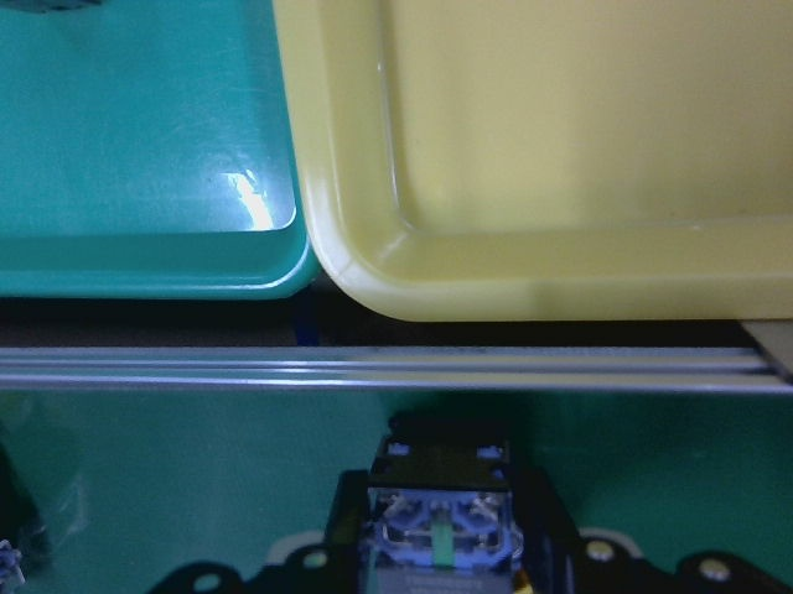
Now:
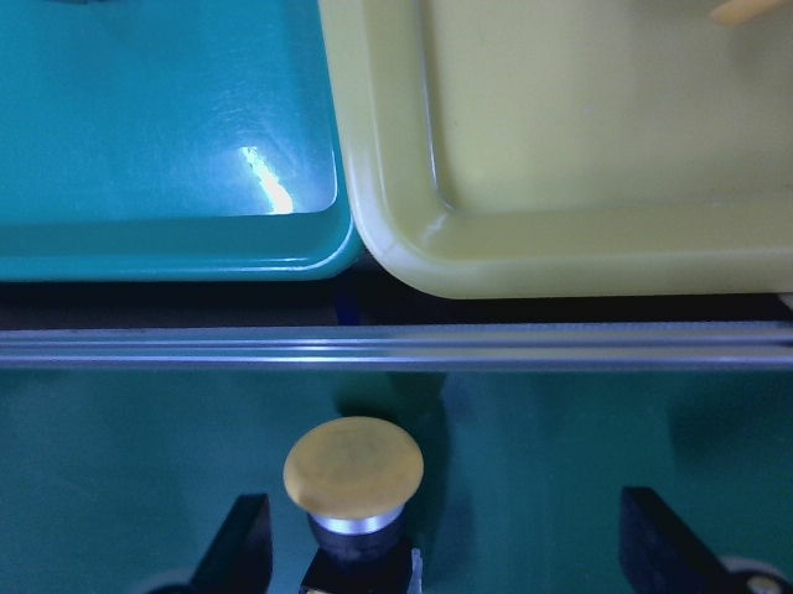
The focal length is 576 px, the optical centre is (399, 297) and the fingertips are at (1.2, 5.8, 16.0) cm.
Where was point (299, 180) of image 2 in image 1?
[258, 196]
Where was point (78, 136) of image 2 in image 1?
[33, 148]
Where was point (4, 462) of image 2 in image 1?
out of view
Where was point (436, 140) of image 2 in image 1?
[398, 158]
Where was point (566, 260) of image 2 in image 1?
[525, 283]
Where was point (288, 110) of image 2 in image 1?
[247, 125]
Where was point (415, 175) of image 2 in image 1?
[375, 193]
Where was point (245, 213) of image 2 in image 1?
[204, 230]
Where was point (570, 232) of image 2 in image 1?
[531, 254]
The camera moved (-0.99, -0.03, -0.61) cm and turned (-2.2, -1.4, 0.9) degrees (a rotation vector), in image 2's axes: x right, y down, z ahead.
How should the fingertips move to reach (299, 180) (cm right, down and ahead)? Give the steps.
Same point in image 1: (258, 196)
Lens distortion: small
Without the rotation = (258, 196) rotated by (2.2, 1.4, -0.9) degrees = (270, 176)
Shift in x = 270 - 299 = -29 px
Pixels from centre = 270 - 399 = -129 px
Depth = (focal length * move right - pixels from centre * move ahead) / shift = (576 * (-0.99) - (-129) * (-0.61)) / (-29) = (-570.24 - 78.69) / (-29) = -648.93 / (-29) = 22.4 cm
Right of the camera = (x - centre x) * depth / focal length = (299 - 399) * 22.4 / 576 = -3.9 cm
Down from the camera = (y - centre y) * depth / focal length = (180 - 297) * 22.4 / 576 = -4.5 cm
From the fingertips = (right, down, depth) - fingertips = (-3.9, -4.5, 22.4) - (1.2, 5.8, 16.0) = (-5.1, -10.3, 6.4) cm
Between the fingers? no
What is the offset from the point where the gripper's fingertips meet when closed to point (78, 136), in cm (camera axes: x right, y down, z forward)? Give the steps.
Same point in image 1: (33, 148)
Lens distortion: small
Without the rotation = (33, 148) rotated by (2.2, 1.4, -0.9) degrees = (46, 132)
Shift in x = 46 - 78 = -32 px
Pixels from centre = 46 - 399 = -353 px
Depth = (focal length * move right - pixels from centre * move ahead) / shift = (576 * (-0.99) - (-353) * (-0.61)) / (-32) = (-570.24 - 215.33) / (-32) = -785.57 / (-32) = 24.5 cm
Right of the camera = (x - centre x) * depth / focal length = (78 - 399) * 24.5 / 576 = -13.7 cm
Down from the camera = (y - centre y) * depth / focal length = (136 - 297) * 24.5 / 576 = -6.8 cm
From the fingertips = (right, down, depth) - fingertips = (-13.7, -6.8, 24.5) - (1.2, 5.8, 16.0) = (-14.9, -12.6, 8.5) cm
Between the fingers? no
